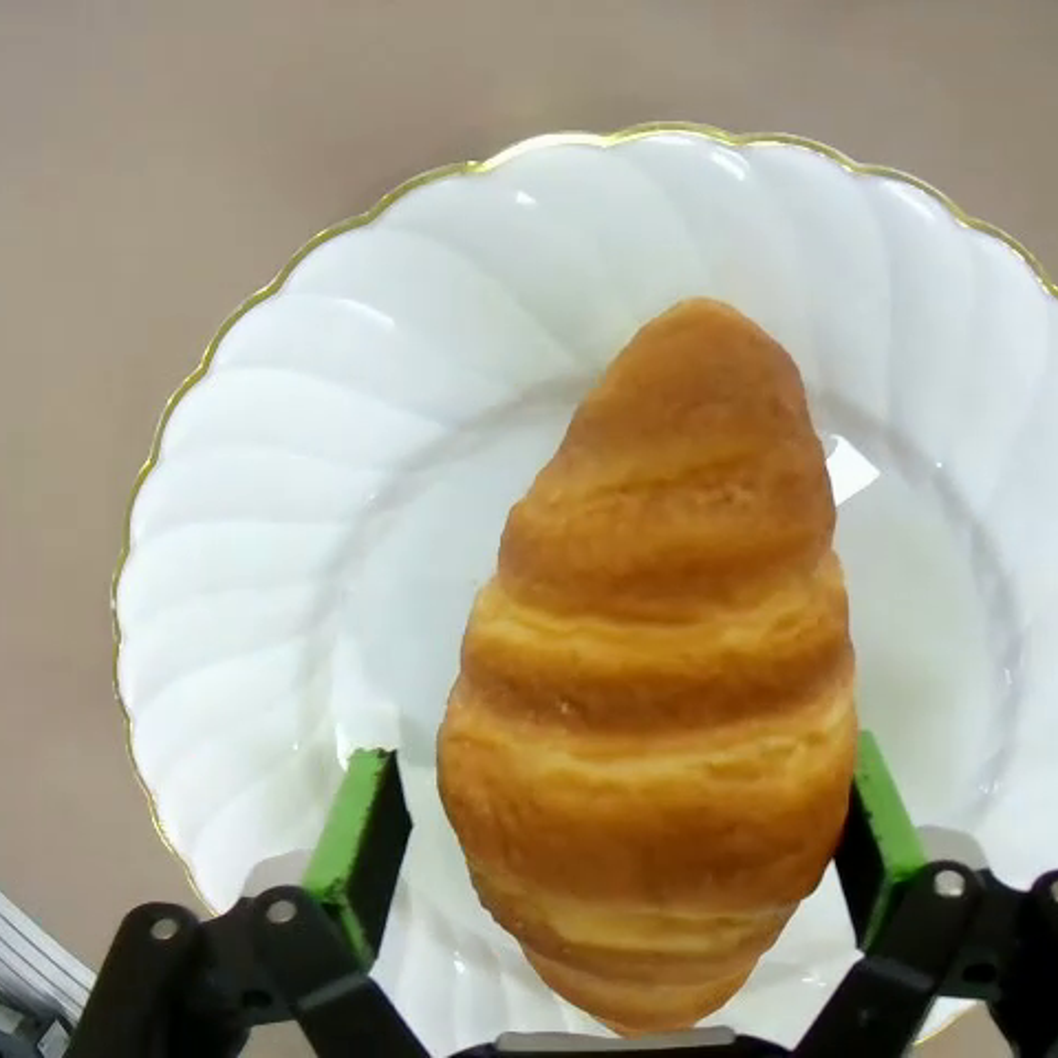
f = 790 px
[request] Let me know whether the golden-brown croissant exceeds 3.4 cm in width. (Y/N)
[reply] Y
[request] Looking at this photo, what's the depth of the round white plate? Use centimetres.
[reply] 13.0
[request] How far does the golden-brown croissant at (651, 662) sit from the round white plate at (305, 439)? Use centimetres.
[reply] 7.0
